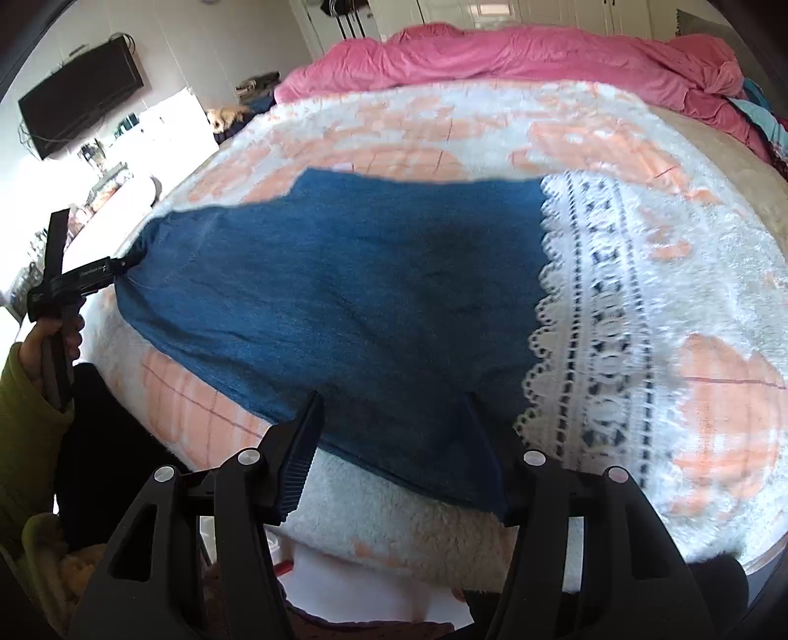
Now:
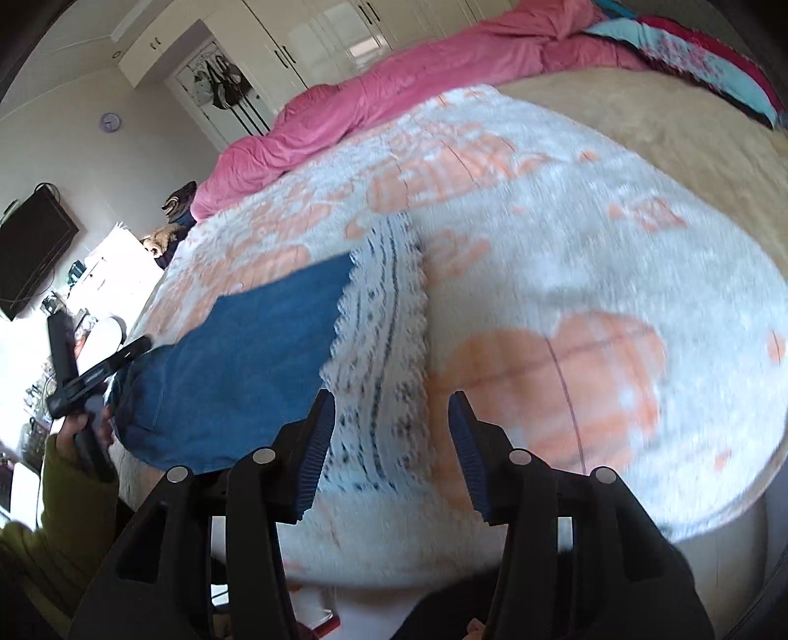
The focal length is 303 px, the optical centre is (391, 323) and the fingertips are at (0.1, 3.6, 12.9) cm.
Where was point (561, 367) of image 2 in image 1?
[750, 392]
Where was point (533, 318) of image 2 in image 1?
[733, 338]
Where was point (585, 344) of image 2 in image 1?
[761, 381]
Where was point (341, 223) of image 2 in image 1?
[502, 149]
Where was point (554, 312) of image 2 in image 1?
[747, 342]
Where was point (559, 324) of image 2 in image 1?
[750, 355]
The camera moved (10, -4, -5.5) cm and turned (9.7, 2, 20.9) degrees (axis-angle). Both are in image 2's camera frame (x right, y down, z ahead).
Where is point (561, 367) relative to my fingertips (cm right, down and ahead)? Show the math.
Match in image 1: (750, 392)
Lens distortion: too large to triangulate
Estimated depth ≈ 12.1 cm
Right of the camera ≈ 7.7 cm
Down from the camera ≈ 2.0 cm
From the fingertips = (right, down, depth) - fingertips = (7.7, 2.0, 12.1) - (0.1, 3.6, 12.9) = (7.6, -1.6, -0.8) cm
Would closing now pinch that exact spot? no
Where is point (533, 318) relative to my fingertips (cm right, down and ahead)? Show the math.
Match in image 1: (733, 338)
Lens distortion: too large to triangulate
Estimated depth ≈ 14.3 cm
Right of the camera ≈ 7.2 cm
Down from the camera ≈ -0.3 cm
From the fingertips = (right, down, depth) - fingertips = (7.2, -0.3, 14.3) - (0.1, 3.6, 12.9) = (7.1, -3.9, 1.4) cm
Would closing now pinch that exact spot? no
